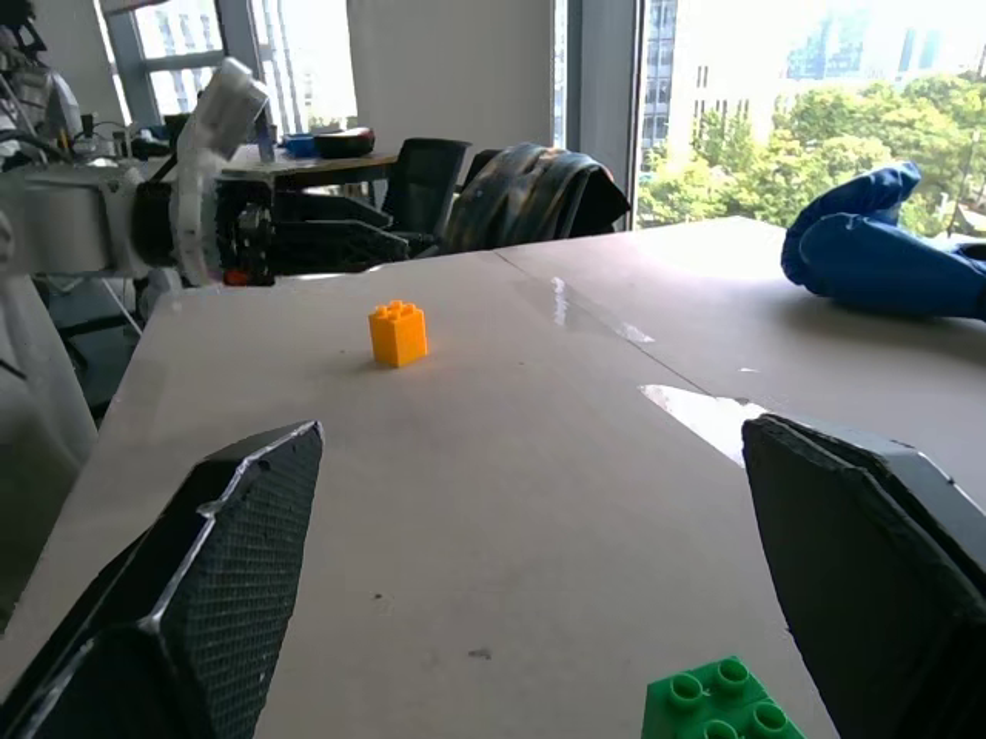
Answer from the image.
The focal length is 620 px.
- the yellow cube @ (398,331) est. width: 4.2 cm
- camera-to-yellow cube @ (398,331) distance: 46.8 cm
